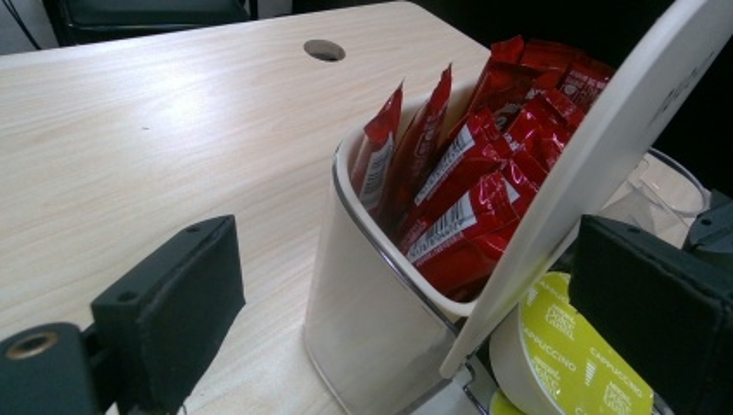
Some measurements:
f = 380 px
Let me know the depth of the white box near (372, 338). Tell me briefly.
Somewhere near 13.4 centimetres.
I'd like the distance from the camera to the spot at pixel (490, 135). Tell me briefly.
Roughly 12.2 centimetres from the viewpoint.
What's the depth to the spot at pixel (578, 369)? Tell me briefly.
Roughly 11.9 centimetres from the viewpoint.
